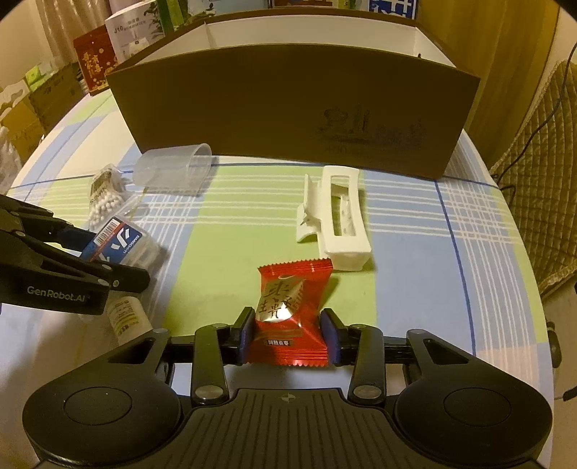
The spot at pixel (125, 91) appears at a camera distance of 20.1 centimetres.
